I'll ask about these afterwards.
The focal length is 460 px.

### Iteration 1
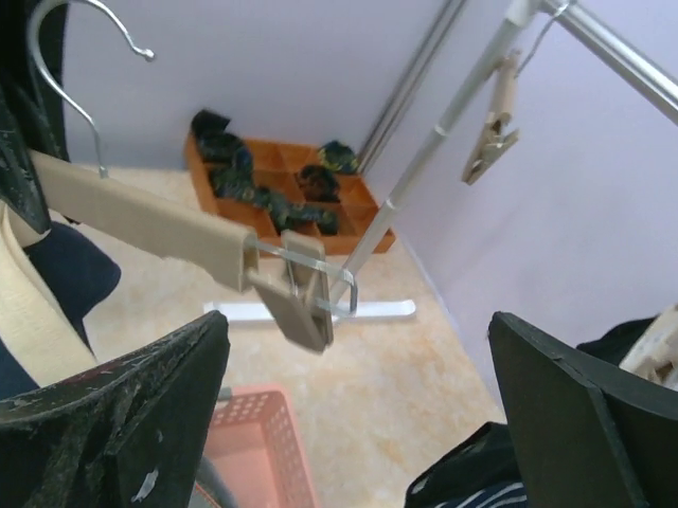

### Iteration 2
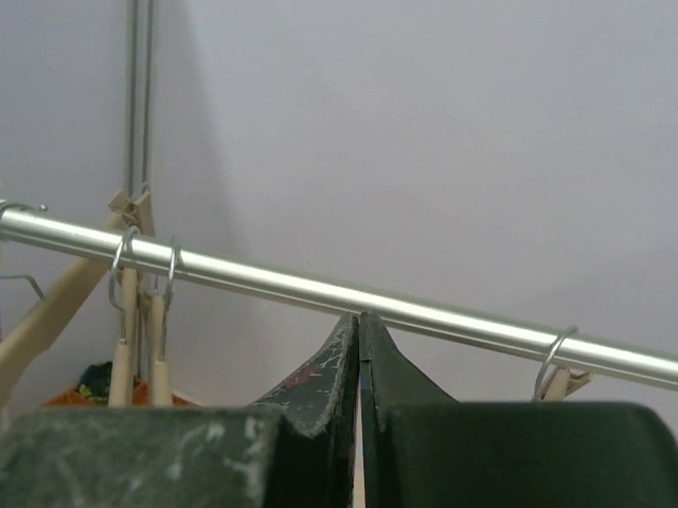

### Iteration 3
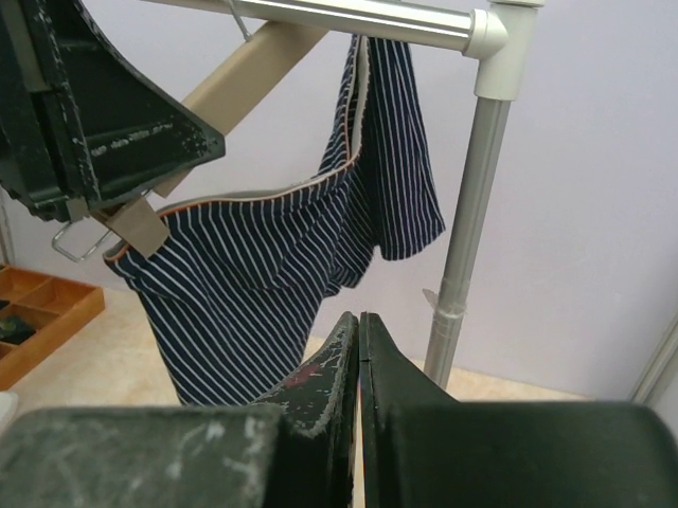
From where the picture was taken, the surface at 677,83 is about 56 cm away.
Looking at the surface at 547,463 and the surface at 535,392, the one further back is the surface at 535,392.
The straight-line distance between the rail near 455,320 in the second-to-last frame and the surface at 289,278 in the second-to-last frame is 9 cm.
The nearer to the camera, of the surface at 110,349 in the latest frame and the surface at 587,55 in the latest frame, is the surface at 587,55 in the latest frame.
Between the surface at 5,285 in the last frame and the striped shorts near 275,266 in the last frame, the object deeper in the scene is the surface at 5,285 in the last frame.
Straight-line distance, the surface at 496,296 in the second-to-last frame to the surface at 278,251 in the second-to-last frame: 36 cm.
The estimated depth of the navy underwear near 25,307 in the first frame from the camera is 30 cm.
